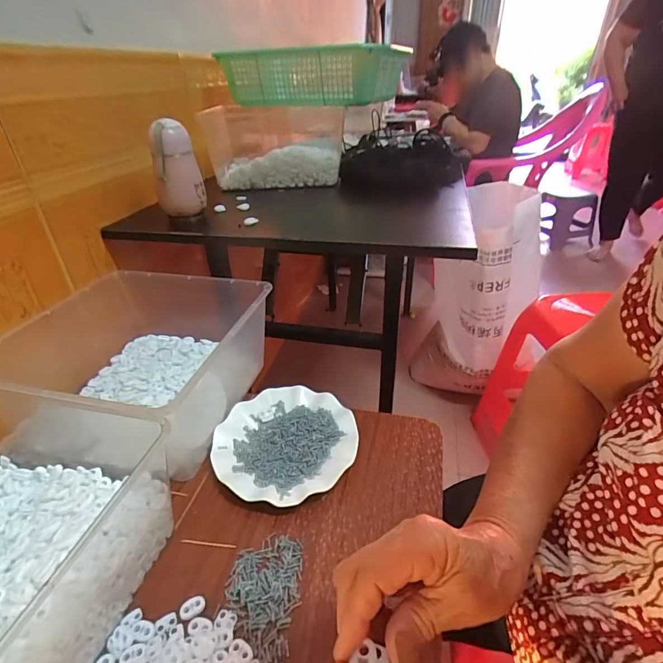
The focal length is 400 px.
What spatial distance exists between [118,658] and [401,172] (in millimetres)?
896

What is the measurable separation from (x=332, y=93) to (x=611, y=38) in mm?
2133

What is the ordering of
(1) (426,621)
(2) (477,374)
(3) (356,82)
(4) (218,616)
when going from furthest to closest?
(2) (477,374), (3) (356,82), (4) (218,616), (1) (426,621)

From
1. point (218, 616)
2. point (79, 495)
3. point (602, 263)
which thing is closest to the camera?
point (218, 616)

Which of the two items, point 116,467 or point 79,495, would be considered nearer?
point 79,495

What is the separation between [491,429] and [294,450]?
943mm

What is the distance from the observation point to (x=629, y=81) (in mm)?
2006

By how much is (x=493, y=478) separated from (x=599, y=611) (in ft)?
0.321

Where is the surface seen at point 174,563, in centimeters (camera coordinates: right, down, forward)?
(-16.4, 24.2, 41.3)

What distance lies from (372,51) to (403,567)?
2.806ft

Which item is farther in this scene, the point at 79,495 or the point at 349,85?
the point at 349,85

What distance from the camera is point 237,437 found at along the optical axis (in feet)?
1.768

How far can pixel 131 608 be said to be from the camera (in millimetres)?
375

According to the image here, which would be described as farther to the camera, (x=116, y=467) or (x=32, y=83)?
(x=32, y=83)

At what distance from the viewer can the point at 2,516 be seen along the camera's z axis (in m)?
0.429

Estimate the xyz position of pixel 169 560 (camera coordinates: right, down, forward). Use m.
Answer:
(-0.170, 0.240, 0.415)

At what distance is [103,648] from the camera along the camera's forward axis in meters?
0.347

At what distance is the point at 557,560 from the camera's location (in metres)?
0.273

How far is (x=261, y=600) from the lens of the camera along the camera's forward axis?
1.226 ft

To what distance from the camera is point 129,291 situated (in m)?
0.707

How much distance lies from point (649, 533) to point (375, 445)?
34.3cm

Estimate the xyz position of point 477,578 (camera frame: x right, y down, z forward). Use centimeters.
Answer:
(8.5, 14.4, 23.0)

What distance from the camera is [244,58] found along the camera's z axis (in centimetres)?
86.1
